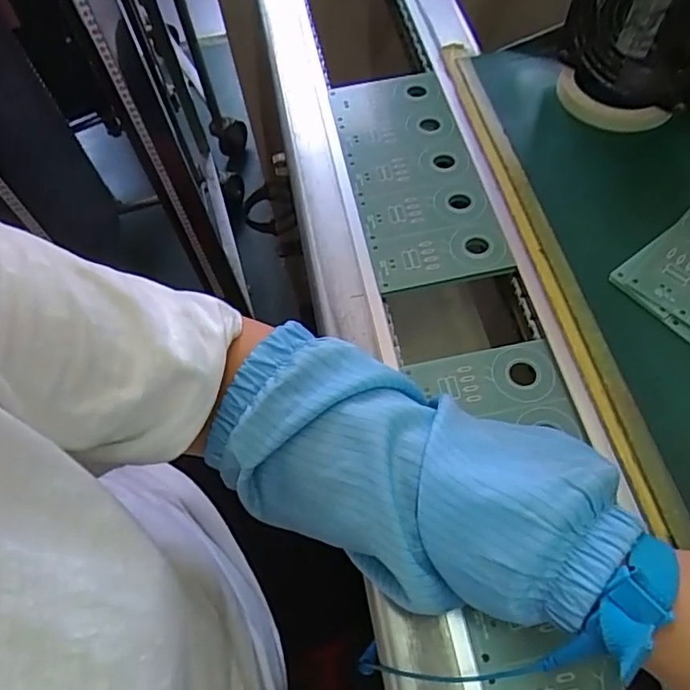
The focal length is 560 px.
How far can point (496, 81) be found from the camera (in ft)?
1.74

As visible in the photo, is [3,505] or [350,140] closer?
[3,505]

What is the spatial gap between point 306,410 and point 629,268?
0.860 ft

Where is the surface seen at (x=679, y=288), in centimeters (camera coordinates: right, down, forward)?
(22.9, -3.9, 38.6)

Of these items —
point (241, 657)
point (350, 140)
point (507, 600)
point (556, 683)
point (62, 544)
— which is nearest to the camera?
point (62, 544)

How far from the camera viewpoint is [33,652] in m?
0.20

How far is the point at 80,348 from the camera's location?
23.6 centimetres

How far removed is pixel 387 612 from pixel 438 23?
0.83 meters

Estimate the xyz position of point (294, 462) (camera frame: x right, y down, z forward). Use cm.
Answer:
(-2.5, 6.0, 28.5)

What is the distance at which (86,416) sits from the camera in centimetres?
24.6

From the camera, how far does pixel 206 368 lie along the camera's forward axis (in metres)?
0.27

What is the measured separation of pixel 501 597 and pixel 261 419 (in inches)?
5.37

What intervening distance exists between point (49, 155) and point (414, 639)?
105.0cm

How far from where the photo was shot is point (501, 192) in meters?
0.44

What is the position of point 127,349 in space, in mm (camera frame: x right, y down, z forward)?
(-98, 2, 253)

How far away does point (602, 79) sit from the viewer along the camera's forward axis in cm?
49.2

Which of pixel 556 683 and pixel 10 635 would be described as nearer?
pixel 10 635

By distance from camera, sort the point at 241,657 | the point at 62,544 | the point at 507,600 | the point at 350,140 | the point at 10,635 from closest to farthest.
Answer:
the point at 10,635 < the point at 62,544 < the point at 507,600 < the point at 241,657 < the point at 350,140

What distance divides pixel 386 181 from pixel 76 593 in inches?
13.94

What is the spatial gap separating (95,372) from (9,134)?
0.98 metres

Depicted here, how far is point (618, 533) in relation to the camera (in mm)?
246

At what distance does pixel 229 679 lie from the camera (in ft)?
1.05
